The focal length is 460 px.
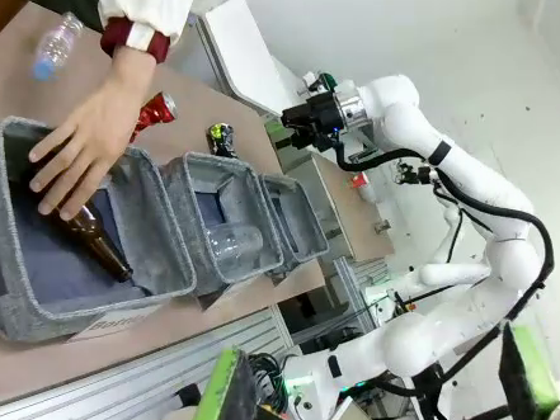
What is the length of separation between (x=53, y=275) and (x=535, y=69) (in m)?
3.162

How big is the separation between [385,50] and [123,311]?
270.8 cm

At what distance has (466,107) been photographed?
2930 mm

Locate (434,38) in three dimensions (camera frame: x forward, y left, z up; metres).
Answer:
(2.821, -1.026, 1.152)

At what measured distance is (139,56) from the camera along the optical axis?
19.15 inches

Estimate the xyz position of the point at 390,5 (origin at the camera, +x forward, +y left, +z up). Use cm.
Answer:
(231.1, -59.8, 112.4)

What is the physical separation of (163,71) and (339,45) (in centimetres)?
183.4

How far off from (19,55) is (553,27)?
2929mm

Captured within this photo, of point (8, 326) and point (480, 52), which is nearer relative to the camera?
point (8, 326)

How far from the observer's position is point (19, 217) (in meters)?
0.486

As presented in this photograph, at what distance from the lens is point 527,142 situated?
274.2cm

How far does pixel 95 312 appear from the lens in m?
0.439

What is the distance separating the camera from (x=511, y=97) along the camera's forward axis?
9.166ft

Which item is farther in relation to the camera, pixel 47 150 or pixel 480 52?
pixel 480 52

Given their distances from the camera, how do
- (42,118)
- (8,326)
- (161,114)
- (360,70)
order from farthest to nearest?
(360,70) > (161,114) > (42,118) > (8,326)

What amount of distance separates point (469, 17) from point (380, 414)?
2.534 m

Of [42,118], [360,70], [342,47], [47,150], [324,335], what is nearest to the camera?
[47,150]

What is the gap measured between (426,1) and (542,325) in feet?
7.130

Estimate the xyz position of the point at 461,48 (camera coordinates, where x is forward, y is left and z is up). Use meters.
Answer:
(2.939, -1.267, 1.143)

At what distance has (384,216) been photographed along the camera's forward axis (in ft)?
10.051

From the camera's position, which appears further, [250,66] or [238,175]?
[250,66]

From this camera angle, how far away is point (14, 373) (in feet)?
1.321

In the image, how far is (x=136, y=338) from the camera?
59.5cm
